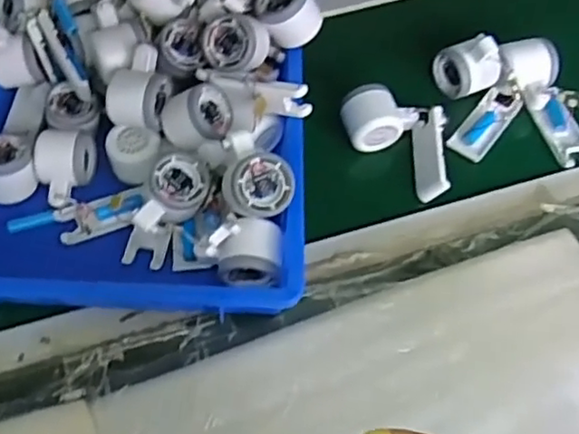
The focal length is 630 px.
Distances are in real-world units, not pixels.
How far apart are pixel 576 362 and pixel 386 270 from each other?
0.18m

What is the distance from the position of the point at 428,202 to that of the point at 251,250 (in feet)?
0.68

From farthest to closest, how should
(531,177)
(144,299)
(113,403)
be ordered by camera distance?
(531,177)
(144,299)
(113,403)

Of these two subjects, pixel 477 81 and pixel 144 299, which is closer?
pixel 144 299

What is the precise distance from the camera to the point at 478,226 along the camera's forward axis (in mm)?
659

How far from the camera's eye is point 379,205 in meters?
0.73

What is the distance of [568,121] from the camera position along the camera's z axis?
2.357ft

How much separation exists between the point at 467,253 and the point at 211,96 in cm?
29.8

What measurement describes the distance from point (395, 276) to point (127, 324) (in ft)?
0.86

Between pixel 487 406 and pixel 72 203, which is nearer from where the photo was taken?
pixel 487 406

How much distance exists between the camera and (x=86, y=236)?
2.019 ft

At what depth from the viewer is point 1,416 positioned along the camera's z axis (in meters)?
0.55

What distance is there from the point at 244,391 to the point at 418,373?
0.506 feet

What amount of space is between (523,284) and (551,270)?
0.04 metres

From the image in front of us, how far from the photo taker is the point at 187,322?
0.60m

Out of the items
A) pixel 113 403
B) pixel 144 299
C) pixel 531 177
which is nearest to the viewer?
pixel 113 403

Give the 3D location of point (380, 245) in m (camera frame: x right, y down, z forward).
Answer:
(0.088, 0.027, 0.649)

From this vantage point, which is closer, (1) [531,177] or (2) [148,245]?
(2) [148,245]

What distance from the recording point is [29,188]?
62.7 centimetres

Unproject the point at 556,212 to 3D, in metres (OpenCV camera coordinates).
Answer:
(0.269, -0.007, 0.678)

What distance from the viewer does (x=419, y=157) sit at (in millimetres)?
694

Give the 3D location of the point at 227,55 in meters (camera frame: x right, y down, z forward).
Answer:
(-0.065, -0.166, 0.633)

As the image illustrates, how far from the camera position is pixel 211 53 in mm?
638
